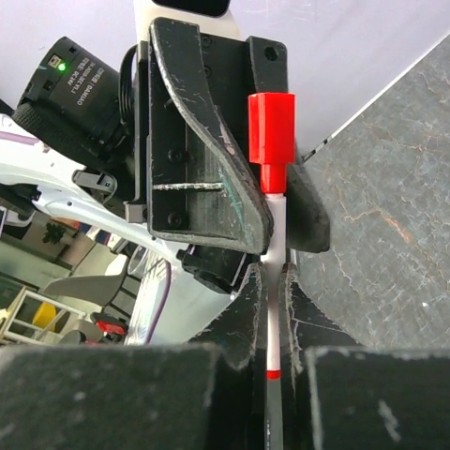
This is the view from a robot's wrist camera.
> Say the depth of the red cap near <272, 105>. Answer in a sentence.
It's about 5.2in away.
> Please work out how wide the red cap near <272, 105> is. Tell me briefly.
Roughly 0.6in.
> What's the real length of the red cap near <272, 105>, longest dimension? Tell me briefly.
Roughly 1.3in.
